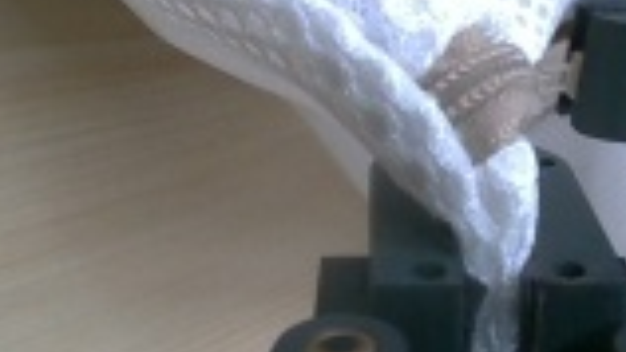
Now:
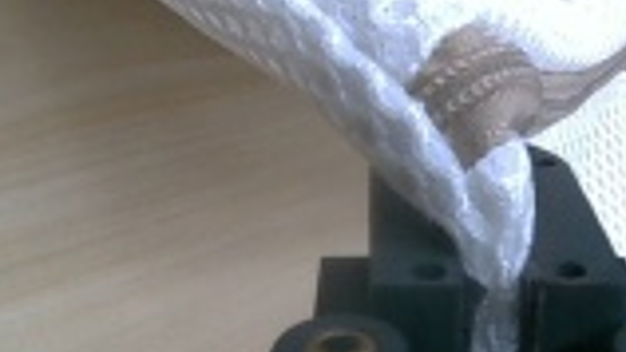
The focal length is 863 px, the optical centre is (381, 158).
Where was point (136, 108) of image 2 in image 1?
[32, 94]
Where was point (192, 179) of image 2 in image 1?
[99, 175]
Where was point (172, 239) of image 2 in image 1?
[74, 242]
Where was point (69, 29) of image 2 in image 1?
out of view
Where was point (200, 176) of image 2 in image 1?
[108, 170]
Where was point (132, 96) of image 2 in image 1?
[27, 80]
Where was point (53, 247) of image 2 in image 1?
out of view
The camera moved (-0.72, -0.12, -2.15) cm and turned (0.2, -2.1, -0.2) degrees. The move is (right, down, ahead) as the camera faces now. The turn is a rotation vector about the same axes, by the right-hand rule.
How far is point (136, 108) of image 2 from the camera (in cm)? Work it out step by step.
Same point in image 1: (32, 94)
Lens distortion: small
With the camera's turn undone = (32, 94) rotated by (-0.2, 2.1, 0.2) degrees = (69, 97)
Disparity in x = 69 - 136 = -67 px
Pixels from centre = 69 - 381 = -312 px
Depth = (focal length * move right - pixels from centre * move ahead) / disparity = (863 * (-0.72) - (-312) * (-2.15)) / (-67) = (-621.36 - 670.8) / (-67) = -1292.16 / (-67) = 19.3 cm
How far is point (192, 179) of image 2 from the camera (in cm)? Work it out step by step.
Same point in image 1: (99, 175)
Lens distortion: small
With the camera's turn undone = (99, 175) rotated by (-0.2, 2.1, 0.2) degrees = (134, 177)
Disparity in x = 134 - 192 = -58 px
Pixels from centre = 134 - 381 = -247 px
Depth = (focal length * move right - pixels from centre * move ahead) / disparity = (863 * (-0.72) - (-247) * (-2.15)) / (-58) = (-621.36 - 531.05) / (-58) = -1152.41 / (-58) = 19.9 cm
